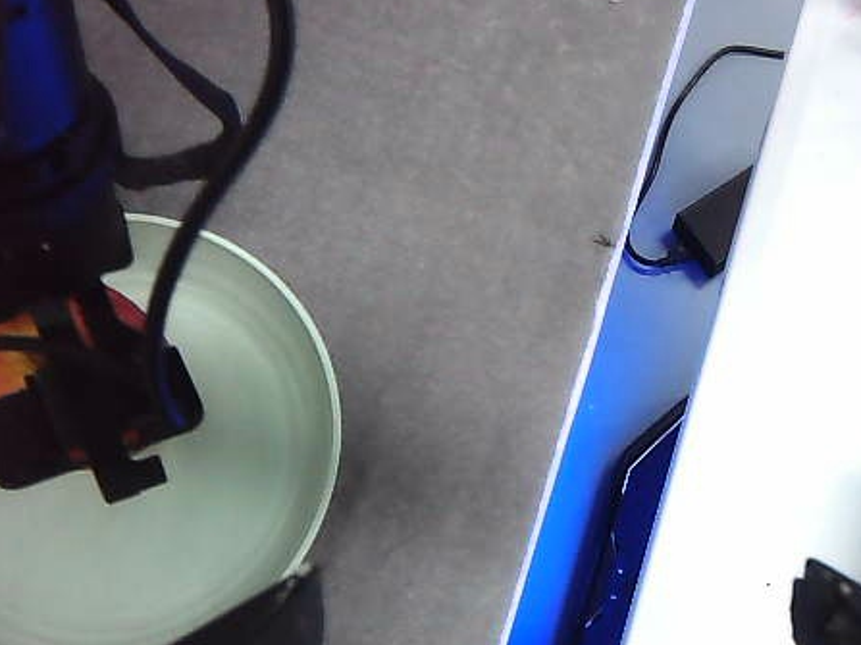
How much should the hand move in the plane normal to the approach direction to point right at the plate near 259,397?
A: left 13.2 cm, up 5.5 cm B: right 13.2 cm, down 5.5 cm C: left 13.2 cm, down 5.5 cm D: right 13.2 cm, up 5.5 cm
C
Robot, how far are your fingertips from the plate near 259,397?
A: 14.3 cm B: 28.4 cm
B
